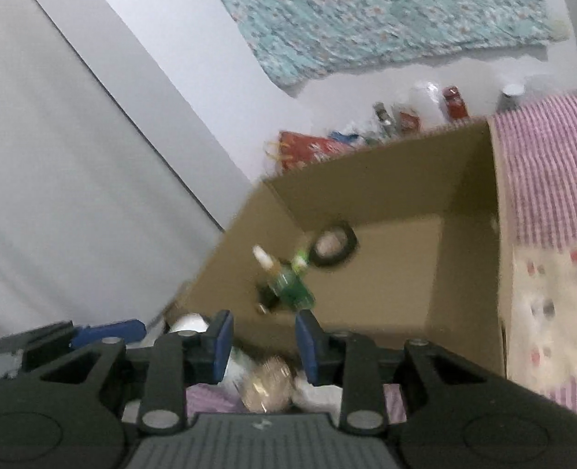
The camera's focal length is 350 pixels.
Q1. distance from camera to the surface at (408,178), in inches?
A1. ~14.7 inches

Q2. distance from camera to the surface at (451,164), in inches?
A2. ~13.3 inches

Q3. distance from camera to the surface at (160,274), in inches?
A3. ~53.5 inches

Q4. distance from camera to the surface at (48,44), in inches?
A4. ~38.9 inches

